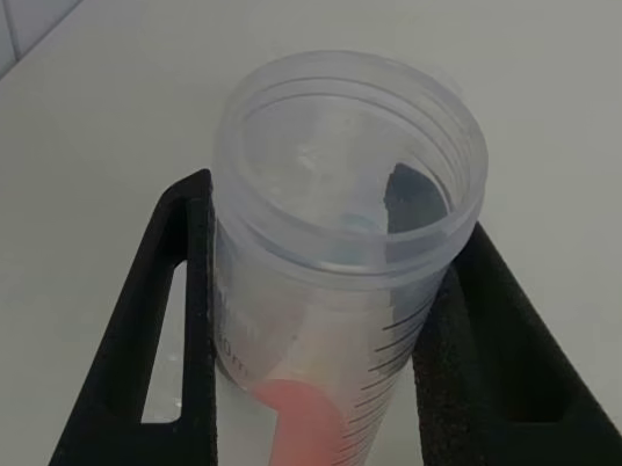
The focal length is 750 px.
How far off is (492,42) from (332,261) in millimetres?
450

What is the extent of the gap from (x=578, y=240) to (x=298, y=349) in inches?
12.07

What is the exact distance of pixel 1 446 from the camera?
0.280 m

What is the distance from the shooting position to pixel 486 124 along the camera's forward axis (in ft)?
1.449

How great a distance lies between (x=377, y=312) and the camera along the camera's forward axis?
99 mm

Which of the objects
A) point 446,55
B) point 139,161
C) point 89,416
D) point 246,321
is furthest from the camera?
point 446,55

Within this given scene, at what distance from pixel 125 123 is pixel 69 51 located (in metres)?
0.087

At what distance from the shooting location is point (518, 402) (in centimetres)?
9.1

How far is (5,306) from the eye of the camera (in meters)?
0.327

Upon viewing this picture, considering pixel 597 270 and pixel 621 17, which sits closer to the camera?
pixel 597 270

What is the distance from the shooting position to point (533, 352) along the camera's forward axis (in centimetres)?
9.0

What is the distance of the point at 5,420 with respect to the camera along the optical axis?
0.946ft

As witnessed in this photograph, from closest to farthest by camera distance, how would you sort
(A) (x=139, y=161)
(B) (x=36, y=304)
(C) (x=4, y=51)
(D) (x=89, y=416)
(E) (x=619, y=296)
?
(D) (x=89, y=416) < (B) (x=36, y=304) < (E) (x=619, y=296) < (A) (x=139, y=161) < (C) (x=4, y=51)

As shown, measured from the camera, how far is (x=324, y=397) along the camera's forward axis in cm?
11.2

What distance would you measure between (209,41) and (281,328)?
1.364 feet

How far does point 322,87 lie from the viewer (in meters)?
0.113

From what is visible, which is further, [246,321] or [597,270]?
[597,270]

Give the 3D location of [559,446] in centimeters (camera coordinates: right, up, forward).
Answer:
(2.4, -2.1, 7.7)

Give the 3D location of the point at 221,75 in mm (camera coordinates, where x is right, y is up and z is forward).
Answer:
(-57, 98, 461)

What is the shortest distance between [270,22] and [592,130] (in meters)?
0.216

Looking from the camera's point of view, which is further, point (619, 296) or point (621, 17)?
point (621, 17)

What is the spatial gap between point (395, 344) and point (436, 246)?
1.9 cm

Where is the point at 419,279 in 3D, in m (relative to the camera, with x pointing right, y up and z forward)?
(0.014, -0.006, 0.098)
